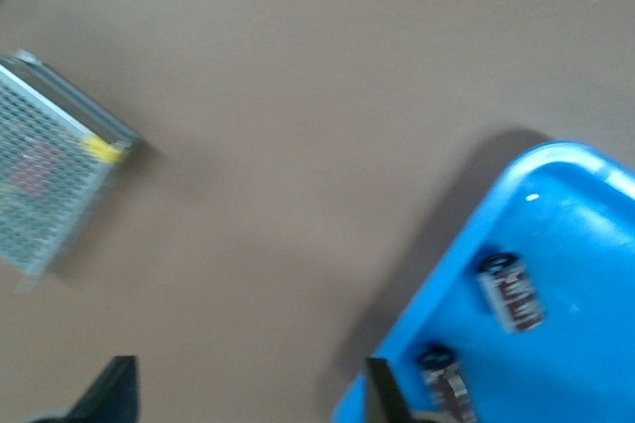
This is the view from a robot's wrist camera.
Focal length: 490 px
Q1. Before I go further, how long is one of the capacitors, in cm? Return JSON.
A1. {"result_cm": 5.3}

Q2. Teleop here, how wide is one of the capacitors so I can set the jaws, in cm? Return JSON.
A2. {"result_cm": 2.9}

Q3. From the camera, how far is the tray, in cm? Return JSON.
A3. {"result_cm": 29.2}

